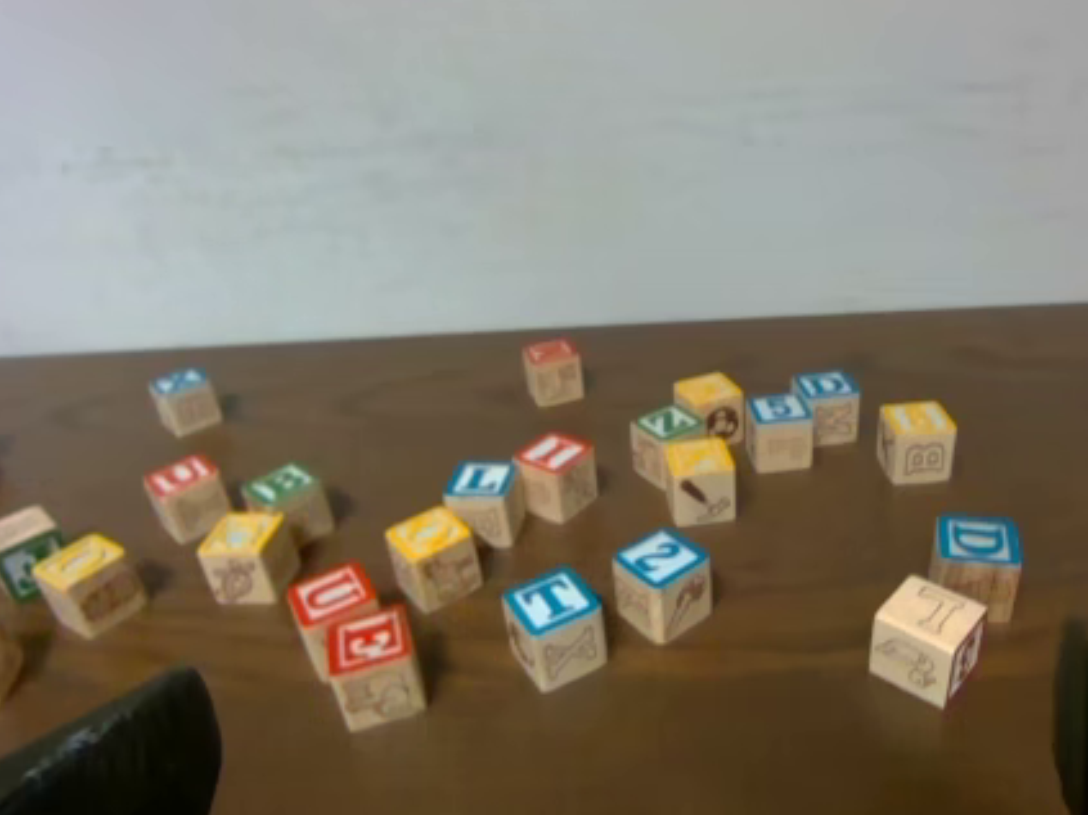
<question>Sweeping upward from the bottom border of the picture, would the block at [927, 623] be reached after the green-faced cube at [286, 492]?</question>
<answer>no</answer>
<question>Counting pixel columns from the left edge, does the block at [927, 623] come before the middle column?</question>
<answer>no</answer>
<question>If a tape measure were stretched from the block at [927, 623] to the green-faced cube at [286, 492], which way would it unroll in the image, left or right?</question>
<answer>left</answer>
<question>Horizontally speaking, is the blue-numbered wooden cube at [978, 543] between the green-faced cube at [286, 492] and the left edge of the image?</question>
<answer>no</answer>
